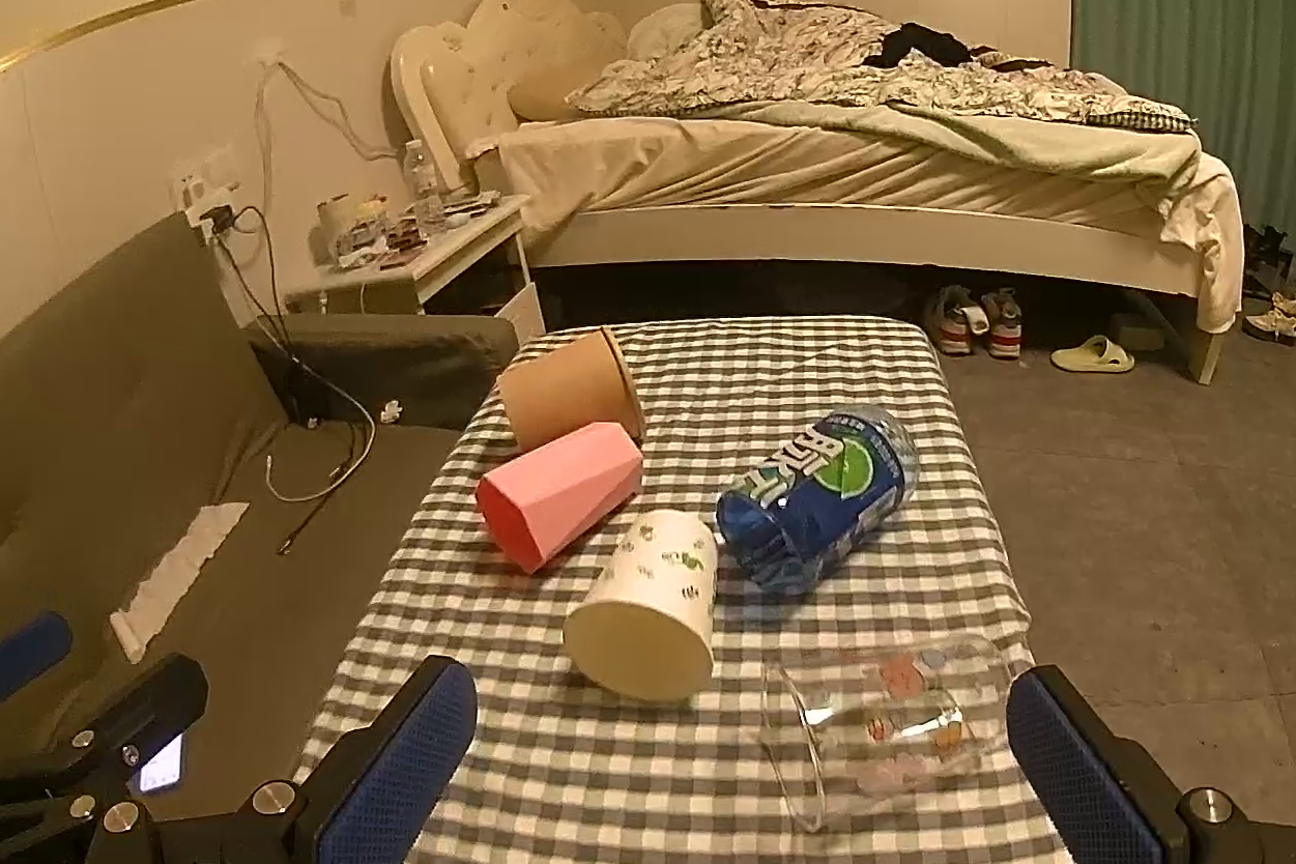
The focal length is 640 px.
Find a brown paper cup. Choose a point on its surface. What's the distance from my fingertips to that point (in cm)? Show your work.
Where the fingertips would meet: pixel (749, 656), depth ≈ 12.9 cm
Brown paper cup: pixel (575, 385), depth ≈ 41.3 cm
Ahead = object depth − fingertip depth = 41.3 − 12.9 = 28.4 cm
Right of the fingertips ≈ -11.4 cm
Down from the fingertips ≈ -9.9 cm
Total distance = √(ahead² + right² + down²) = √(28.4² + (-11.4)² + (-9.9)²) = 32.2 cm
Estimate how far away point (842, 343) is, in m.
0.57
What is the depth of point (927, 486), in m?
0.41
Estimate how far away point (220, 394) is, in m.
0.79
